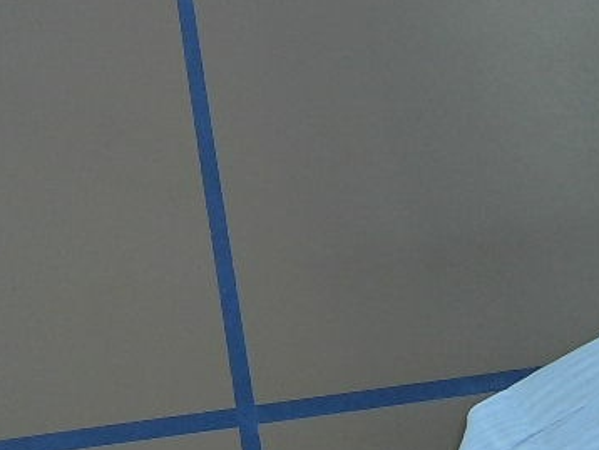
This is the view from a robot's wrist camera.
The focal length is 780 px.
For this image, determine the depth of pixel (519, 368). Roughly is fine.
43 cm

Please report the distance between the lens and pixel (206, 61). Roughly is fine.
48 cm

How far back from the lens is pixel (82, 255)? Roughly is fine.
42 cm

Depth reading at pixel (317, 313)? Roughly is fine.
43 cm

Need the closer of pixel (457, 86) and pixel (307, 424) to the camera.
pixel (307, 424)

